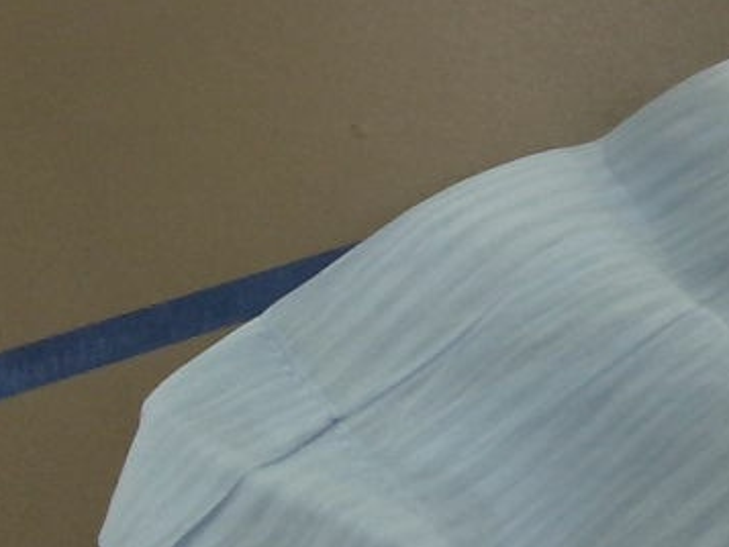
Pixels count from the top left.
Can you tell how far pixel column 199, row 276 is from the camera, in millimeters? 198 mm
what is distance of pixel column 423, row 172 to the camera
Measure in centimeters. 21.2 cm
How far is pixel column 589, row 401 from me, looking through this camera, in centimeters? 18.2 cm
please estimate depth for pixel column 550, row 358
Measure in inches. 7.3 in
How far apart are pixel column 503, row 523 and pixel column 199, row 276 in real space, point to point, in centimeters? 7.9 cm
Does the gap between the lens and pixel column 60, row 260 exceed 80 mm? yes
